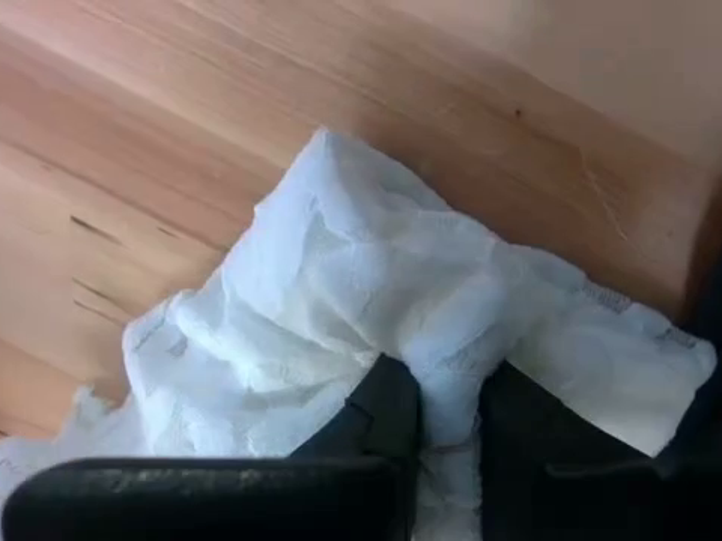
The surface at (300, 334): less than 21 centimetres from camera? Yes.
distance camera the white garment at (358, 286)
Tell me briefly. 9.1 centimetres.
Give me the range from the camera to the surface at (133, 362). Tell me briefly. Roughly 12.5 centimetres.
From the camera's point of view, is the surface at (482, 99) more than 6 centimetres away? Yes.
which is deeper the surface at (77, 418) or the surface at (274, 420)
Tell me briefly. The surface at (77, 418) is farther.
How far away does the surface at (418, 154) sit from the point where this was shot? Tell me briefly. About 9.5 centimetres.
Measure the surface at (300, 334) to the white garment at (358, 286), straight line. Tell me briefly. About 2.0 centimetres, straight-line.
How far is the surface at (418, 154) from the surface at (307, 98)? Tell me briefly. roughly 2.4 centimetres
